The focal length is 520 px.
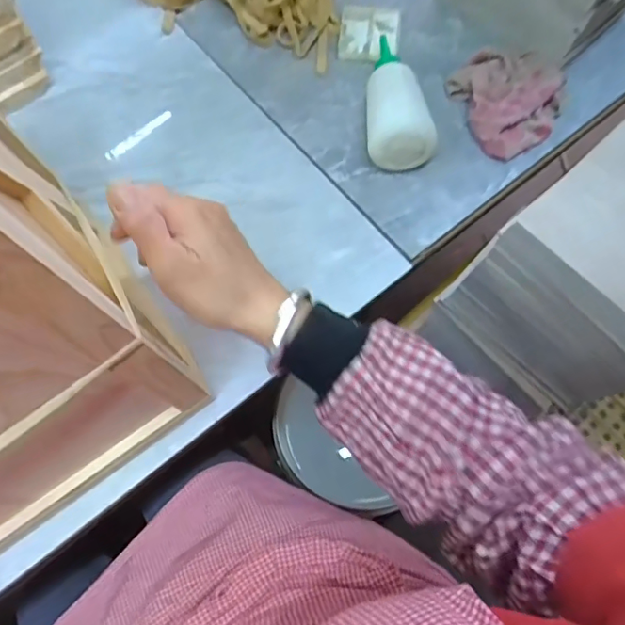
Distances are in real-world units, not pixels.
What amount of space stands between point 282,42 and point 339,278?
29.3 centimetres

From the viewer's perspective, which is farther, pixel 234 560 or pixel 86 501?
pixel 234 560

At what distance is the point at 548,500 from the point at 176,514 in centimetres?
41.1

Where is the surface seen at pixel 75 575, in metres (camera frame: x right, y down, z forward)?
(-0.272, 0.302, 0.602)

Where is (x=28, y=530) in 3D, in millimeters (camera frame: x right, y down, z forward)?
(-219, 168, 405)

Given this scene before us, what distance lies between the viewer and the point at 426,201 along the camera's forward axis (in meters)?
0.52

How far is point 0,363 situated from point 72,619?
0.42 meters

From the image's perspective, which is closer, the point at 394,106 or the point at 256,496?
the point at 394,106

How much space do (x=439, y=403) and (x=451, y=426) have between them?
0.02 meters

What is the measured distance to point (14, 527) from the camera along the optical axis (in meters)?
0.40

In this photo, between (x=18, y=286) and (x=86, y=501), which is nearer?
(x=18, y=286)

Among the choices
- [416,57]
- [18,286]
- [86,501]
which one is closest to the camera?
[18,286]

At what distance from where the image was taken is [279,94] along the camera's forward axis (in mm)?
565

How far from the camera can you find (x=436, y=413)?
0.32 meters

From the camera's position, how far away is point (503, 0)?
0.54 meters

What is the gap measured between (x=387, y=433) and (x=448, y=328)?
1.332 ft

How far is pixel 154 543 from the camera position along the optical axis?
551mm

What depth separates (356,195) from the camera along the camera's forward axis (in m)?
0.52

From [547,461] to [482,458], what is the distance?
0.117 feet

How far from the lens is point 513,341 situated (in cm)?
61.1

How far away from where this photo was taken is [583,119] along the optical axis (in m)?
0.56

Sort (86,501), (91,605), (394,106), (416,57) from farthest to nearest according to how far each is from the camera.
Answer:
(416,57)
(91,605)
(394,106)
(86,501)

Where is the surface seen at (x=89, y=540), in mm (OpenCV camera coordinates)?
(-261, 267, 614)
